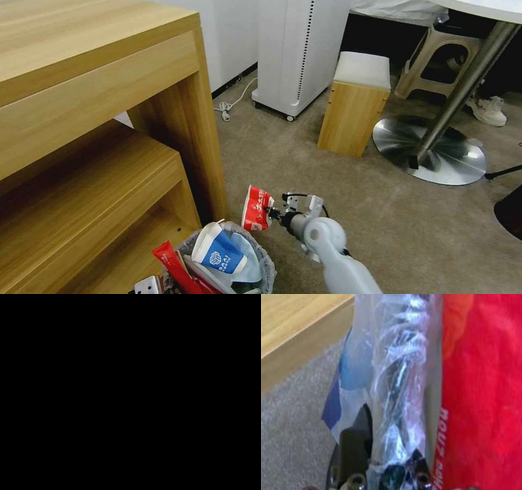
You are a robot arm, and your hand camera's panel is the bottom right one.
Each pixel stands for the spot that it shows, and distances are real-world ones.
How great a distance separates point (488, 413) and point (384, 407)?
5.5 centimetres

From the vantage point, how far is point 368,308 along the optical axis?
0.134 m

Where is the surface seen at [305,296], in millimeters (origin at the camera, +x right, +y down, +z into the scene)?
(-125, -104, 347)

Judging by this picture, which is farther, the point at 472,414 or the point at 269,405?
the point at 269,405

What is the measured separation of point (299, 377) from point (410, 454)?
333 millimetres

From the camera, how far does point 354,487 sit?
0.096 metres

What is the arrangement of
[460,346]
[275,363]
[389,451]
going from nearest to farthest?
[389,451]
[460,346]
[275,363]

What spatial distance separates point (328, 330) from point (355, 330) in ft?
0.868

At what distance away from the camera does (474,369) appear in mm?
128

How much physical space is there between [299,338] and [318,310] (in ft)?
0.134

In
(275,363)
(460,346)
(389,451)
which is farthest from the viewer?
(275,363)

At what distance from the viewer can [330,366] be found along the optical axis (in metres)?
0.424

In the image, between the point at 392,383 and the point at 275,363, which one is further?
the point at 275,363

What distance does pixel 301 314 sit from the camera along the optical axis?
335mm

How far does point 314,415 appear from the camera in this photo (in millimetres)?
390

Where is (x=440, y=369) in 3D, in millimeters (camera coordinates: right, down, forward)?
(25, -8, 135)

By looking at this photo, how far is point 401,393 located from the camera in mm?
112

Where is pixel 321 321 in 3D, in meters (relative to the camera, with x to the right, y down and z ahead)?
(-0.104, -0.078, 0.353)

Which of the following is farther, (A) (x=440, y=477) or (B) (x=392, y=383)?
(A) (x=440, y=477)

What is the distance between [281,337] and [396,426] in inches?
10.23

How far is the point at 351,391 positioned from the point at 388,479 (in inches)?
2.22

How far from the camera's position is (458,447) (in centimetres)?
13.6

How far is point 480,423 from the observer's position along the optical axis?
131mm
